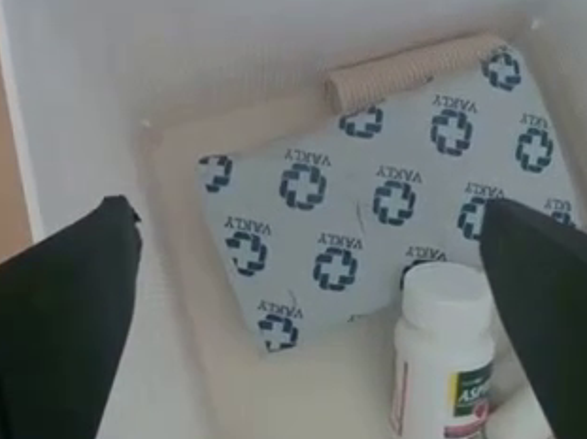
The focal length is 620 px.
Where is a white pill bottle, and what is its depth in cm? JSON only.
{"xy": [440, 364], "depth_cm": 29.9}
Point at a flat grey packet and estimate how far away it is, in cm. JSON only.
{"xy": [385, 210], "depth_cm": 32.6}
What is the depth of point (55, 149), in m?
0.197
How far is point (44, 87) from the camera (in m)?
0.200
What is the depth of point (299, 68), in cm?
36.2
